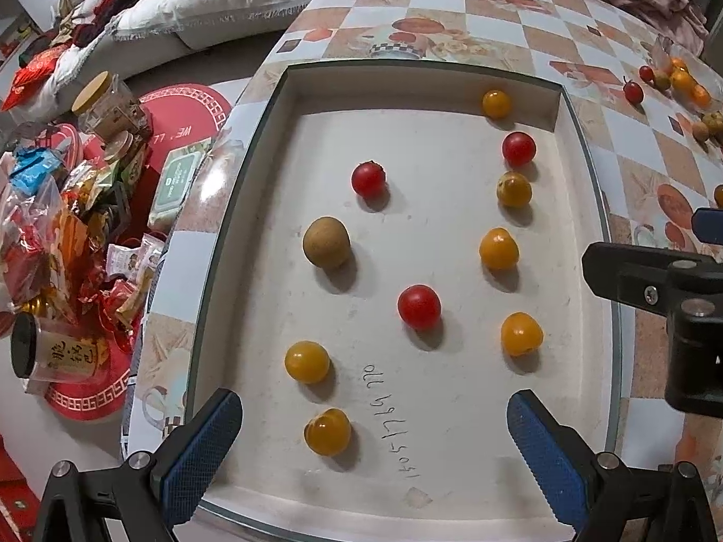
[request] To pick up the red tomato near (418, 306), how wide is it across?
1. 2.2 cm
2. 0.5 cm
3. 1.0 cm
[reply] 1. 2.2 cm
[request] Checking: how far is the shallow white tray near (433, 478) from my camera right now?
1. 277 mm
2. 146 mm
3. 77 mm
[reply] 2. 146 mm
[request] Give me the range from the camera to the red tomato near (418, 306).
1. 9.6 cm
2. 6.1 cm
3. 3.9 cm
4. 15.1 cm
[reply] 4. 15.1 cm
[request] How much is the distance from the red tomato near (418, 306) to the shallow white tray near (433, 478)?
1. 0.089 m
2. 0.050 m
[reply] 1. 0.089 m
